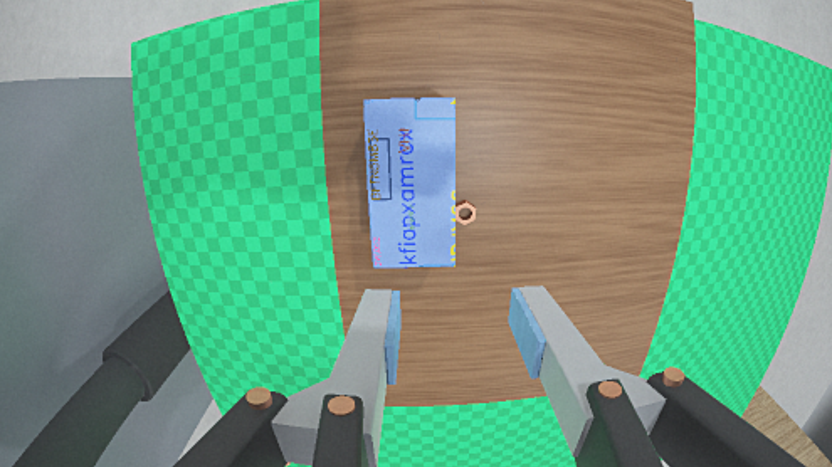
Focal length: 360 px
Input: How much approach distance remains between the fingertips and the nut? Reply in plain English.
Output: To be level with the nut, the gripper must still advance 18cm.
Input: Compute the lateral displacement of the nut from the center of the fingertips. Reply in plain English.
Output: The side offset from the fingertips to the nut works out to 3cm right.
Input: In this image, is the box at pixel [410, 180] less than 10cm from the tips of the fingers?
Output: no
Input: how much left or right till im lined up with the spot at pixel [320, 46]
Reply in plain English.
Output: The arm's lateral step to align the jaws with the spot at pixel [320, 46] is 9cm left.
Input: Check whether the end effector's approach axis comes within 2cm of the spot at pixel [439, 257].
Output: no
